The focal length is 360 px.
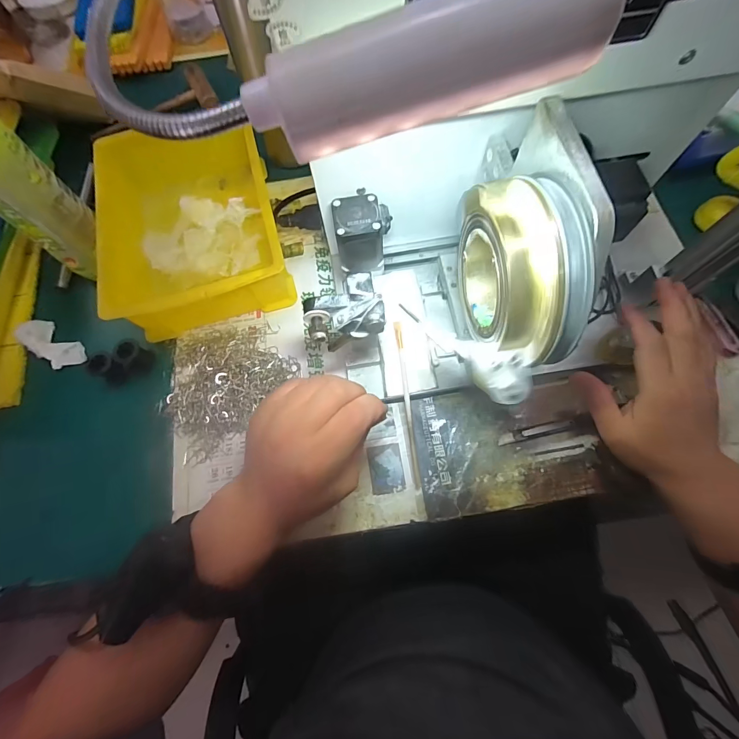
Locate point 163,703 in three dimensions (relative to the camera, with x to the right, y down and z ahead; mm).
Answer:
(-162, 263, 285)

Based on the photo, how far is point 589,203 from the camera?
0.189m

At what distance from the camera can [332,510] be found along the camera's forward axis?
0.339 metres

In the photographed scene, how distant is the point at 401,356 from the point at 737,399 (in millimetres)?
317

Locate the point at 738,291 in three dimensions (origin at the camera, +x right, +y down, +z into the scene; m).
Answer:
(0.380, -0.080, 0.372)

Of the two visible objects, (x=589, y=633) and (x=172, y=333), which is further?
(x=589, y=633)

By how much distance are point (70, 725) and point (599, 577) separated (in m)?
0.569

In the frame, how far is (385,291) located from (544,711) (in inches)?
14.49

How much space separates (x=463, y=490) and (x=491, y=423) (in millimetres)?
71

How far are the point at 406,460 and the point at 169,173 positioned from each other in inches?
17.64

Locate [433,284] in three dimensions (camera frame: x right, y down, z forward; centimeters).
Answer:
(6.8, -9.0, 38.5)

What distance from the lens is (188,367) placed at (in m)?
0.386

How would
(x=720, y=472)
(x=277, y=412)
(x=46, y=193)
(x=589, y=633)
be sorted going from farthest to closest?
(x=589, y=633)
(x=46, y=193)
(x=720, y=472)
(x=277, y=412)

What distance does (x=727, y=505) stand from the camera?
0.281 meters

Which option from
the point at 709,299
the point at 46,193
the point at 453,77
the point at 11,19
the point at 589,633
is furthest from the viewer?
the point at 11,19

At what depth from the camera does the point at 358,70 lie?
0.083 m

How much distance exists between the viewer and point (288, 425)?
237 millimetres

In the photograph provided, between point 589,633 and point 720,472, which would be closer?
point 720,472

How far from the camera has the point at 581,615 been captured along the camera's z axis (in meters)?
0.461

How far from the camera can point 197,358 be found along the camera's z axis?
0.389 metres

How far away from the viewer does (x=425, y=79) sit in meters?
0.086

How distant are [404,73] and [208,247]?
37.3 centimetres

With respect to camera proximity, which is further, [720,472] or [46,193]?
[46,193]
